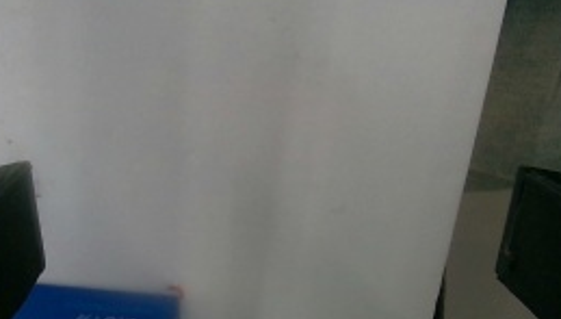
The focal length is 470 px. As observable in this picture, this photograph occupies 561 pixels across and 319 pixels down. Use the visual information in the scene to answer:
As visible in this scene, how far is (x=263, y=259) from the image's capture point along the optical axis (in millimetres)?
252

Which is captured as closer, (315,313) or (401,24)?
(401,24)

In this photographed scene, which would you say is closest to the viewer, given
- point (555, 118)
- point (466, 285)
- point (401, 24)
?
point (401, 24)

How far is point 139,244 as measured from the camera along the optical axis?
0.808ft

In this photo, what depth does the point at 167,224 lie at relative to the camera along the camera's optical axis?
0.797ft

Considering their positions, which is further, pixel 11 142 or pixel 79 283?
pixel 79 283

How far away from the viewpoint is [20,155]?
0.743 ft

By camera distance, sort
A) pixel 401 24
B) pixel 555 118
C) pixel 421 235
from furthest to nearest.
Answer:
pixel 555 118 > pixel 421 235 > pixel 401 24

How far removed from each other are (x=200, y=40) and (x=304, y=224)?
10.6cm

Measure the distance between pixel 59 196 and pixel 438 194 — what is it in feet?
0.636

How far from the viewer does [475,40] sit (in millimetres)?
219

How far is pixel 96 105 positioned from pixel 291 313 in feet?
0.505

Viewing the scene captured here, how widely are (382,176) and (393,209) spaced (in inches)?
0.74

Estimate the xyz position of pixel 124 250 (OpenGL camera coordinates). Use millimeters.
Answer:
(-85, -50, -247)

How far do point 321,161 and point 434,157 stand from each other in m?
0.054

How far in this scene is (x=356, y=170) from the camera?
0.237m

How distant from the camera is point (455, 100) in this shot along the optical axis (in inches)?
8.96

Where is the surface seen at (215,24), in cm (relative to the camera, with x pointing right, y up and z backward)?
(-3.0, 6.1, -21.1)

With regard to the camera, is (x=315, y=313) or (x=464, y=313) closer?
(x=315, y=313)

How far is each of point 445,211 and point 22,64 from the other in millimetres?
220

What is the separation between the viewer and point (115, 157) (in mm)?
229

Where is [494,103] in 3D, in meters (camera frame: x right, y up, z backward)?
(0.144, 0.038, -0.341)

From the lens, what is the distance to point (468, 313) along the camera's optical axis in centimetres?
101.5
